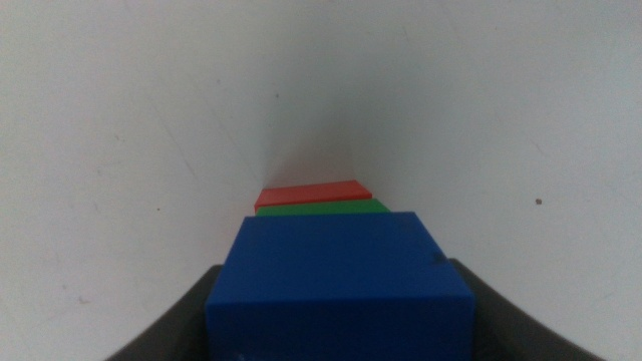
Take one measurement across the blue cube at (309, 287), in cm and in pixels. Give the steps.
Actual span ≈ 5.4 cm
Edge pixels: (214, 287), (467, 287)
Apparent span = 467 − 214 = 253 px
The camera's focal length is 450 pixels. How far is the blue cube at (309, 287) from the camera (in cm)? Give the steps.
Distance = focal length × actual span ÷ apparent span = 450 × 5.4 ÷ 253 = 9.6 cm
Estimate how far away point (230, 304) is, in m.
0.09
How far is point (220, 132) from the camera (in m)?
0.23
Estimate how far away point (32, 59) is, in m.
0.22
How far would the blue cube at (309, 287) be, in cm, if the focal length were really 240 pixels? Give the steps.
Distance = focal length × actual span ÷ apparent span = 240 × 5.4 ÷ 253 = 5.1 cm
